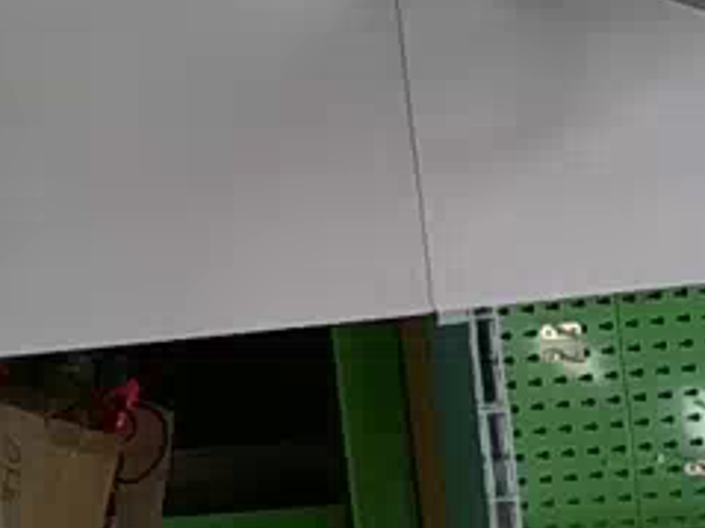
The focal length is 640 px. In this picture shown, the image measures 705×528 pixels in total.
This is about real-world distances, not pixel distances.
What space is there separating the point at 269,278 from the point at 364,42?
17.6 cm

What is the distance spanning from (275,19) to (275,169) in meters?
0.105

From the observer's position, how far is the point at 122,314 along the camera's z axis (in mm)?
433

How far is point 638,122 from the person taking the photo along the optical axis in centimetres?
46.0

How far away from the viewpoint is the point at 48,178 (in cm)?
42.6

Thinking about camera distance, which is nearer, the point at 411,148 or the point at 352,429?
the point at 411,148

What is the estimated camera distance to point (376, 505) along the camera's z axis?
23.14 inches

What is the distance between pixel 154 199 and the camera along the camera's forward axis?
0.432 m

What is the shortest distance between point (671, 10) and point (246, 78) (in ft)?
0.946

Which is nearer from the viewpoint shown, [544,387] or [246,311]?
[246,311]

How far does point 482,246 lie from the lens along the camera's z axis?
1.487 feet

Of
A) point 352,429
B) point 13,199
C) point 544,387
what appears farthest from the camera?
point 544,387

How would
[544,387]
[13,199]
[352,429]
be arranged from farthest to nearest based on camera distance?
1. [544,387]
2. [352,429]
3. [13,199]

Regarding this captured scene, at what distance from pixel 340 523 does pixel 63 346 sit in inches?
34.12

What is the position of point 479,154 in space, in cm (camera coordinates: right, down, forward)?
(8.4, -7.5, 45.1)

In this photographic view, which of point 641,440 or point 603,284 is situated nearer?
point 603,284

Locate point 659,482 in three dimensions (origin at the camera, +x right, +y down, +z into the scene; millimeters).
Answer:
(606, 438, 1397)

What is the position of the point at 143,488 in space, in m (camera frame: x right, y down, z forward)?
(-0.312, 0.335, 0.918)

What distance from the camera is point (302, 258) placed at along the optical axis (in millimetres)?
442

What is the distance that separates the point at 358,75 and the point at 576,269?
0.198 m

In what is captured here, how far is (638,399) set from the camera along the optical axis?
1394mm

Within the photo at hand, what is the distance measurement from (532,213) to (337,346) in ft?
0.714

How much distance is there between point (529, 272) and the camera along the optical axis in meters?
0.457
